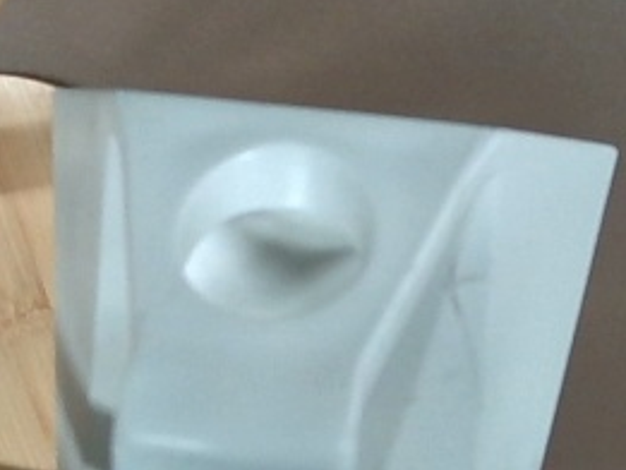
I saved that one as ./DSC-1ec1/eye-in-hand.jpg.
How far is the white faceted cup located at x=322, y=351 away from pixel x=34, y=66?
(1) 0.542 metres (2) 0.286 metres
2
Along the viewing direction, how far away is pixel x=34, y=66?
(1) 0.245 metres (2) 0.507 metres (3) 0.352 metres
3
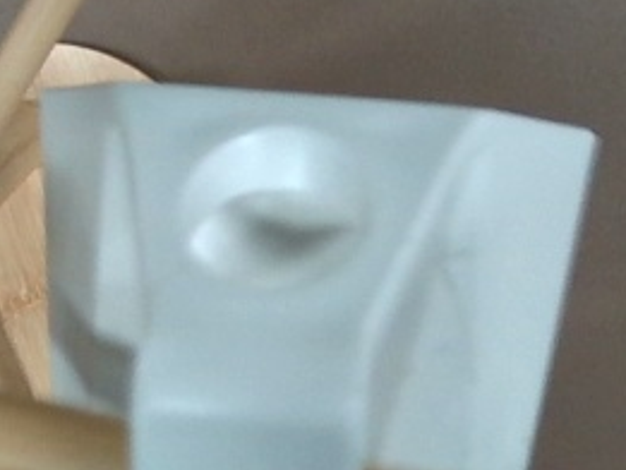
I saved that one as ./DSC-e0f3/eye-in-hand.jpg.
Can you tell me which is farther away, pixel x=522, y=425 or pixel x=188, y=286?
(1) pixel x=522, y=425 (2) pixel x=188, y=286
1
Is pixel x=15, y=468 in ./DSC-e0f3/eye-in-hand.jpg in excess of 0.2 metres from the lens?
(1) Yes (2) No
2
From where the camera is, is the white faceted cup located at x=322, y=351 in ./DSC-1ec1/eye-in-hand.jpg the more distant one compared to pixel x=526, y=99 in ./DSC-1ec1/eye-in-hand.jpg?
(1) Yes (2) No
2
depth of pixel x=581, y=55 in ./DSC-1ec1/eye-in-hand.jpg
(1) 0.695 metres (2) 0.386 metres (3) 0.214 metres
2
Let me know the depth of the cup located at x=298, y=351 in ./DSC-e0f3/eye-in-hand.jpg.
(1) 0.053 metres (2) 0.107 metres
2
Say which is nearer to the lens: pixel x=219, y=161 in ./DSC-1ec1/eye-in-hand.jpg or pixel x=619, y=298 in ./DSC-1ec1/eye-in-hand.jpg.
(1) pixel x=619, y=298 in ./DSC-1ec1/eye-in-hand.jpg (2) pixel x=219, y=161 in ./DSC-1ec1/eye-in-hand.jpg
2
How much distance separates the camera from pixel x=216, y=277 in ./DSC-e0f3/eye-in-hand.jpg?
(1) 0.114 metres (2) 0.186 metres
1
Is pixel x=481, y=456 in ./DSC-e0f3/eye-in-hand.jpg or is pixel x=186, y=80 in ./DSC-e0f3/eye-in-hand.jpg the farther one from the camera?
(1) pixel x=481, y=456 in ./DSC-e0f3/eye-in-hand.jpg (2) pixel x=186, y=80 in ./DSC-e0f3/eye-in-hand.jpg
2
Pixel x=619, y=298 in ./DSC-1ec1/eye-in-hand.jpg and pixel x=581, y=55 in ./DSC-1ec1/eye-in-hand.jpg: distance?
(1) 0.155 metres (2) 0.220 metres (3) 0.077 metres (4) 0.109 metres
4
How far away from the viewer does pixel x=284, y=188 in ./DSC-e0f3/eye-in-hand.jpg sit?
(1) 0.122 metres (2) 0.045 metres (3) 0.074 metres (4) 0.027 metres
1
